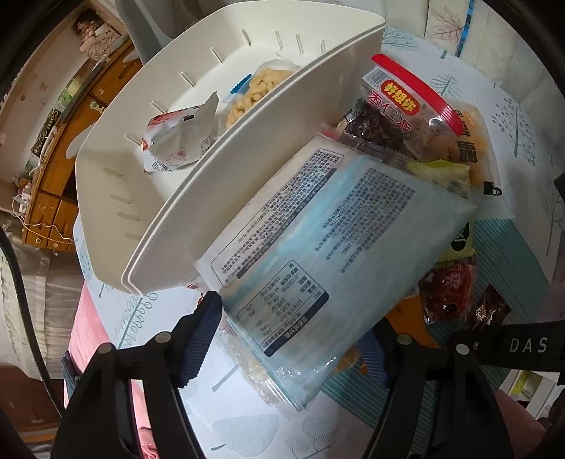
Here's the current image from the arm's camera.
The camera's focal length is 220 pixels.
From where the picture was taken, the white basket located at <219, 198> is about 13.1 centimetres away.
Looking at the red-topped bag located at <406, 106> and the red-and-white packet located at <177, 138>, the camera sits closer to the red-topped bag.
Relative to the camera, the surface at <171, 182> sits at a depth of 21.6 centimetres.
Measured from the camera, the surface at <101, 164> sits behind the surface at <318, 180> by 9.3 centimetres.
